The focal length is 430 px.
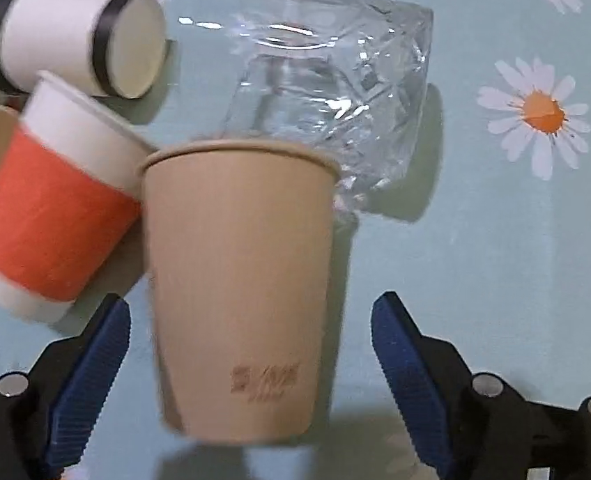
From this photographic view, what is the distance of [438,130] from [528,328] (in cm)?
9.4

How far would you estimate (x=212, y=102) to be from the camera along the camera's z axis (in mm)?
200

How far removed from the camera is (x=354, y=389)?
6.33 inches

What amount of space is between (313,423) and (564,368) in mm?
106

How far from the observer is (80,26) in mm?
158

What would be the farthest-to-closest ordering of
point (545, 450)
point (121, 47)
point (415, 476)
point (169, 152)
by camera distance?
point (121, 47) > point (415, 476) > point (169, 152) > point (545, 450)

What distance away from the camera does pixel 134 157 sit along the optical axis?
144mm

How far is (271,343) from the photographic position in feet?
0.39

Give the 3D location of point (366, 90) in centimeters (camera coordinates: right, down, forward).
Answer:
(2.3, -4.5, 12.5)

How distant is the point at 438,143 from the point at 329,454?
0.14m

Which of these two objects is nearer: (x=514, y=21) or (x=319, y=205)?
(x=319, y=205)

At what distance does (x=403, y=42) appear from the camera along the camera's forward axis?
0.407ft

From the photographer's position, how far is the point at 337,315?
0.17 meters

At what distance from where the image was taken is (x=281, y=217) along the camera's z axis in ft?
0.39

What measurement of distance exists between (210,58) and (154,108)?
0.04 metres

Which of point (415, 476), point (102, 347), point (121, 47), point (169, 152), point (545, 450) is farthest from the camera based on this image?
point (121, 47)

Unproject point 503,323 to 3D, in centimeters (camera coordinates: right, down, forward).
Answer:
(8.4, 3.5, 15.7)

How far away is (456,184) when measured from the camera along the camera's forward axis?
173mm

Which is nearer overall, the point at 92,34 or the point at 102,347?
the point at 102,347

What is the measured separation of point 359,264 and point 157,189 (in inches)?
3.40

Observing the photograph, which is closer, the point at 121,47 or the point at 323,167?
the point at 323,167

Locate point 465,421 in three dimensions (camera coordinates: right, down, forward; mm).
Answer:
(32, 34, 71)

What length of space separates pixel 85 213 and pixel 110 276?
52mm
